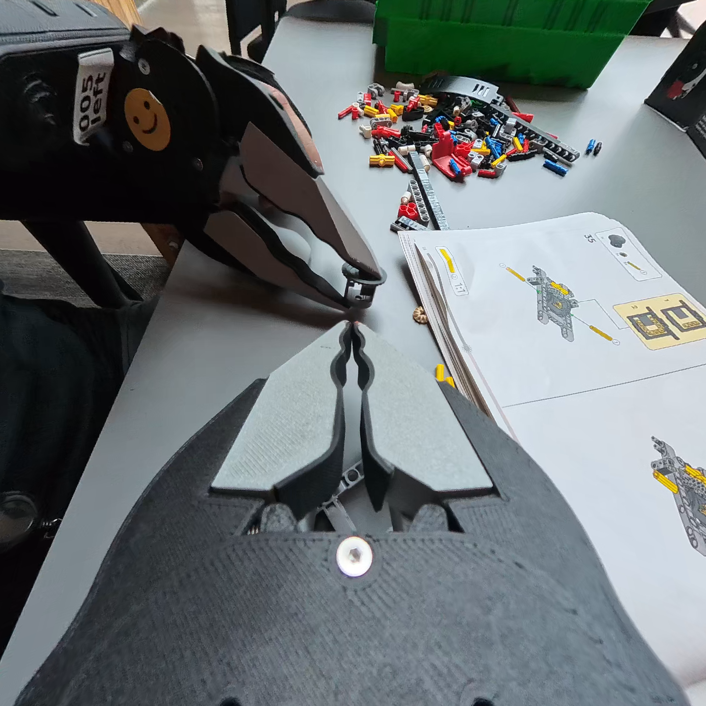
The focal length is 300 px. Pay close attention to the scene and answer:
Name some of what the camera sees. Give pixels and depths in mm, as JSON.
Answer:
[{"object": "green bin", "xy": [496, 42], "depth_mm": 350}, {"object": "grey tabletop", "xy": [228, 362], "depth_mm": 188}, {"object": "tan gear", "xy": [421, 316], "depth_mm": 205}, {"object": "open instruction booklet", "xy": [553, 324], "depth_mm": 204}]

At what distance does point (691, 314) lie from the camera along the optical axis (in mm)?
212

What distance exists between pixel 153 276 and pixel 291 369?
4.033ft

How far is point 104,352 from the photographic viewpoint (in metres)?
0.29

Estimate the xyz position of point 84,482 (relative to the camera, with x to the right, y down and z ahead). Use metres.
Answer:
(-0.138, 0.067, 0.153)

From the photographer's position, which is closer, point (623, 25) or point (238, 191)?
point (238, 191)

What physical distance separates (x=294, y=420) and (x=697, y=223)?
0.40 m

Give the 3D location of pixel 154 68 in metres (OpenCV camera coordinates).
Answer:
(-0.093, -0.134, 0.139)

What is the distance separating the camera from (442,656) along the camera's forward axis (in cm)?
4.0

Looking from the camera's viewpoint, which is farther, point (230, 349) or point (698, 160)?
point (698, 160)

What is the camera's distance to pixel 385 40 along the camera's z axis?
1.188 ft

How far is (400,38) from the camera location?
356 mm

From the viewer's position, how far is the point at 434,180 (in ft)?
0.93

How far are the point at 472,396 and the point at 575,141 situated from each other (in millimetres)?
343

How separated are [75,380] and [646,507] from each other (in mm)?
381

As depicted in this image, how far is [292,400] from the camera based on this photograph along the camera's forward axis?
88 mm

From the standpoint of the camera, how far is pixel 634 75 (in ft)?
1.33

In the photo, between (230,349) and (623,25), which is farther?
(623,25)
